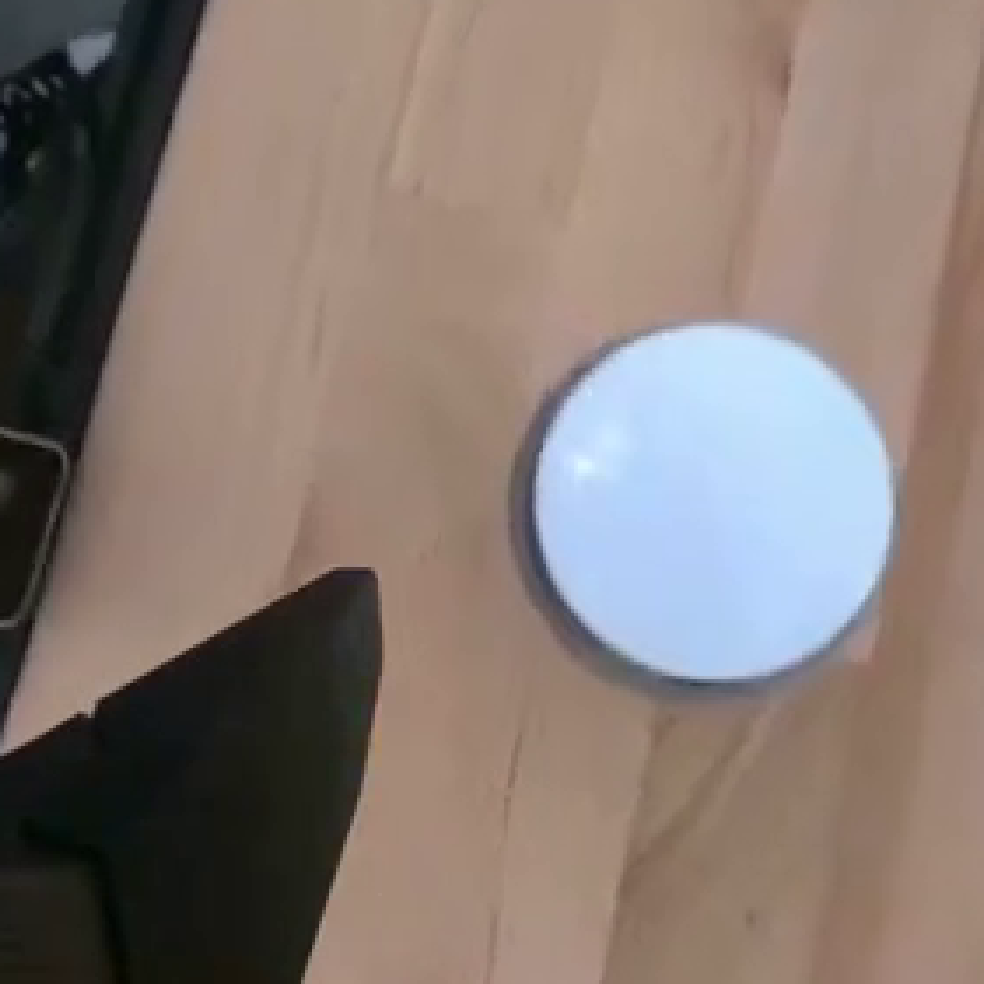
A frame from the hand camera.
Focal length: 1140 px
With pixel columns counted from the left edge, is the centre column minus the white cap located at (712,502)'s column negative or positive?
Negative
In a left-right mirrored copy of this photo, which side shows the white cap located at (712,502), left or right?
Left
